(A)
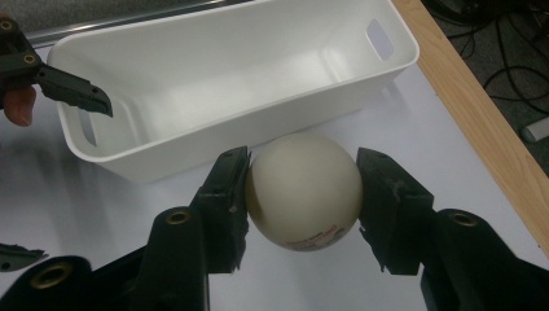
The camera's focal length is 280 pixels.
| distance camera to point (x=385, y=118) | 33 cm |
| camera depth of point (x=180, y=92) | 30 cm |
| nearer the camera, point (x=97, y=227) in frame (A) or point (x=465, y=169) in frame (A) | point (x=97, y=227) in frame (A) |
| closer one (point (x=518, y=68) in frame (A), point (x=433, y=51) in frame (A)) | point (x=433, y=51) in frame (A) |
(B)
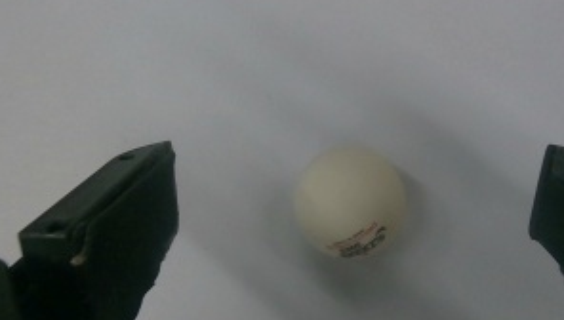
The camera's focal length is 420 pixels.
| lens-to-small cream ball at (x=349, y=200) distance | 13 cm |
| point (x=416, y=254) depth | 16 cm |
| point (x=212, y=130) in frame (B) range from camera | 18 cm |
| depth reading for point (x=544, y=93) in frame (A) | 125 cm |
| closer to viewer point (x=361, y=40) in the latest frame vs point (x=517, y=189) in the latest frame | point (x=517, y=189) in the latest frame |
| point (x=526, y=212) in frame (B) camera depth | 16 cm |
